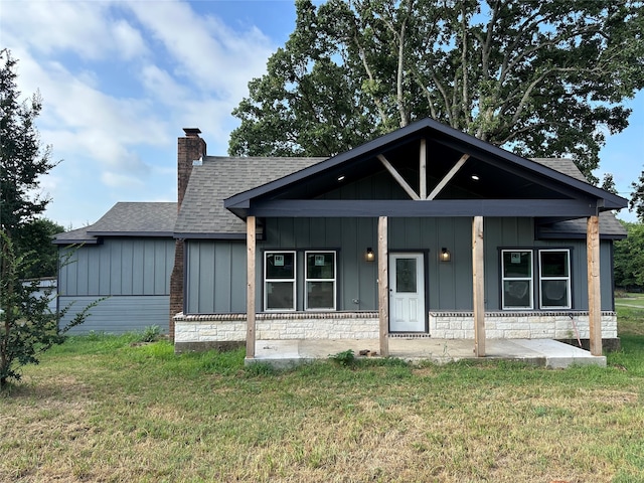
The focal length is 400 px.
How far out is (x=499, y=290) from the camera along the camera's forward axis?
878 cm

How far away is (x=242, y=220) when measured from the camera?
28.6 ft

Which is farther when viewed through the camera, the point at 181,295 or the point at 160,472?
the point at 181,295

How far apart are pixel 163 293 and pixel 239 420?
26.0ft

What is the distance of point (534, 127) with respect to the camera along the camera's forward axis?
19297mm

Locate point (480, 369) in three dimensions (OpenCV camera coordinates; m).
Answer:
(2.53, 2.05, 6.33)

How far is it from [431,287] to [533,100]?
14798 mm

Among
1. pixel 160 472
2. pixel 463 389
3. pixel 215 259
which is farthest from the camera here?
pixel 215 259

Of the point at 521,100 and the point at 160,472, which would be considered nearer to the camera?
the point at 160,472

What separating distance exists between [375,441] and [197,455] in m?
1.67

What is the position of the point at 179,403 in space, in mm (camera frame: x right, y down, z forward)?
(-1778, 2017, 4945)

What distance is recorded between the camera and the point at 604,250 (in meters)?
8.73

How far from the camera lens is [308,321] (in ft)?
28.0

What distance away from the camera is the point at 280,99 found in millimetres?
19812

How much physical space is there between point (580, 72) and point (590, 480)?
18.6 metres

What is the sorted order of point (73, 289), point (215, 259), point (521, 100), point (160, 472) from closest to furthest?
point (160, 472) < point (215, 259) < point (73, 289) < point (521, 100)

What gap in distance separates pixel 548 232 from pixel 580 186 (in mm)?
2325

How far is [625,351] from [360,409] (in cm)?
659

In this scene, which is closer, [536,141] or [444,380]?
[444,380]

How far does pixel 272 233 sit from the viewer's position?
344 inches

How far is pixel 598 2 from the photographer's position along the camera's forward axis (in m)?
16.5

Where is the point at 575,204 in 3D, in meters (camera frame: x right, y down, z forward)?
(4.29, -0.62, 6.71)

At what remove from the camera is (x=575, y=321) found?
862 centimetres
